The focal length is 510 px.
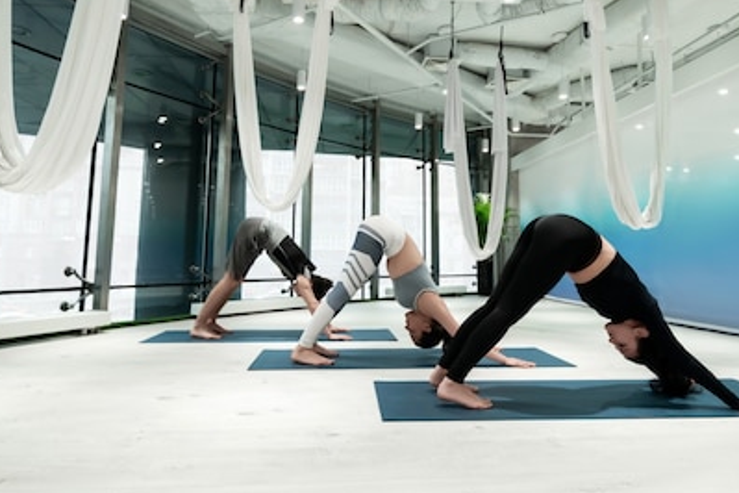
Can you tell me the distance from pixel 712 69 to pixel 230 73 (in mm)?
6126

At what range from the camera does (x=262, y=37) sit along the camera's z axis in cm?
678

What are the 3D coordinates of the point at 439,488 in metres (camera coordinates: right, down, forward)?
(0.22, 0.73, 1.66)

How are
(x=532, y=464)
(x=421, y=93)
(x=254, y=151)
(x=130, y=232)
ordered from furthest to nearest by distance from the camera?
1. (x=421, y=93)
2. (x=130, y=232)
3. (x=254, y=151)
4. (x=532, y=464)

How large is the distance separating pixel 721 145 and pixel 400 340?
14.2 ft

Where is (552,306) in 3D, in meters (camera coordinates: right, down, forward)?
(3.21, 1.00, 9.12)

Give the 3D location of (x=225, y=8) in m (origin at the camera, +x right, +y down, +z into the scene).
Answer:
(-1.60, -2.66, 5.48)

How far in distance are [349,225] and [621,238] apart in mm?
4523

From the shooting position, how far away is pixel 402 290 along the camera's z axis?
11.2 ft

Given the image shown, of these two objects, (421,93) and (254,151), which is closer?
(254,151)

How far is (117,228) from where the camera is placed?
20.1 ft

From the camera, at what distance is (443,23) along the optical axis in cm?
674

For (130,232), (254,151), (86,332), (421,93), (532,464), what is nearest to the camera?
(532,464)

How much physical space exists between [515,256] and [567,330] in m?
3.59

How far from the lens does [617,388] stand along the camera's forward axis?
9.76 ft

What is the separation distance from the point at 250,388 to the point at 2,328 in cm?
277

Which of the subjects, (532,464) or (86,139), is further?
(86,139)

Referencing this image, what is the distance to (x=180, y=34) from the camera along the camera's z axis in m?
6.55

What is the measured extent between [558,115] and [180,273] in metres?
7.71

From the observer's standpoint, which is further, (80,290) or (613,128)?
(80,290)

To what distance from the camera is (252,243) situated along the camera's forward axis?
4666 millimetres

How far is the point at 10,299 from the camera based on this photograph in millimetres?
5079

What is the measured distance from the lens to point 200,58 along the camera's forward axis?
7.12 m
